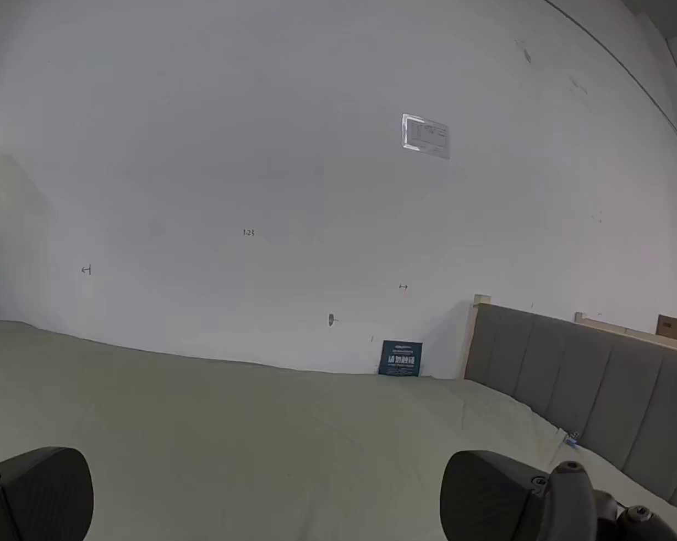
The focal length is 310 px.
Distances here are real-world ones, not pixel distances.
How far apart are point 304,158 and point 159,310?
779mm

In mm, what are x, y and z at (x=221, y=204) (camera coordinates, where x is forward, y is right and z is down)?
(1052, -410, -243)

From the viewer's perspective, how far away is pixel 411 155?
3.985 feet

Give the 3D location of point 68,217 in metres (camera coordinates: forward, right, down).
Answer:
(0.906, -1.043, -0.243)

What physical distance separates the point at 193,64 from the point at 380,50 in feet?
2.614

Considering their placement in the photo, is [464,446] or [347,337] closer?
[464,446]

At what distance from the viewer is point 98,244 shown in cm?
94.1

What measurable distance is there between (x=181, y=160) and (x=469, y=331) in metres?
1.307

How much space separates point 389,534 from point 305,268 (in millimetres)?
898

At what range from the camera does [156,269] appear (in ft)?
3.273

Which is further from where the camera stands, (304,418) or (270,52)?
(270,52)

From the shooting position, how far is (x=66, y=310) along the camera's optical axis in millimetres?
903

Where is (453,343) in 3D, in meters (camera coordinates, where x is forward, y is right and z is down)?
(1.258, 0.496, 0.293)

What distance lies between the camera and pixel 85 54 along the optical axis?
890mm

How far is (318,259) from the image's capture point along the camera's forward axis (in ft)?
3.719

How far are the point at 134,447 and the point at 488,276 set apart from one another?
137.5 centimetres

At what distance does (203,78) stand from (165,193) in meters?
0.505

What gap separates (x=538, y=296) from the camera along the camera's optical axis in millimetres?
1368

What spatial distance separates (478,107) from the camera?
129.1 centimetres

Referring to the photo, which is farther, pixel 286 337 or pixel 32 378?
pixel 286 337

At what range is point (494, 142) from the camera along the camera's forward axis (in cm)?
131.0
